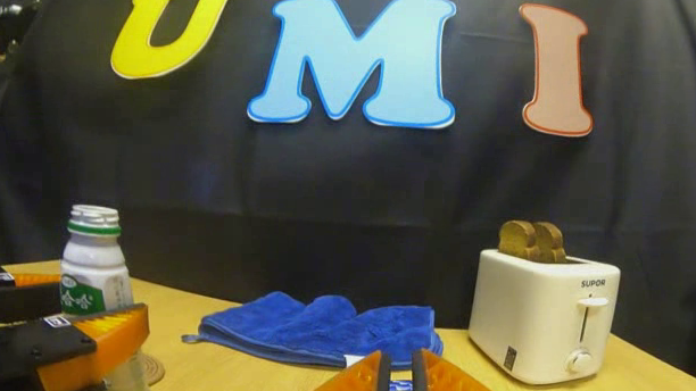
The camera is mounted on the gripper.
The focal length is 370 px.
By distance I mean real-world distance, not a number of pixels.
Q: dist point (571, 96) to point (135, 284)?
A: around 37.0 inches
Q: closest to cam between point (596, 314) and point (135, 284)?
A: point (596, 314)
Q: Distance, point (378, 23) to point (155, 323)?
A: around 26.8 inches
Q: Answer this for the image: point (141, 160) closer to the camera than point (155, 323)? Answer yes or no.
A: no
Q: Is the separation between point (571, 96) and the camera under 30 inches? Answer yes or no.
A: yes
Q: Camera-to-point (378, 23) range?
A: around 23.4 inches
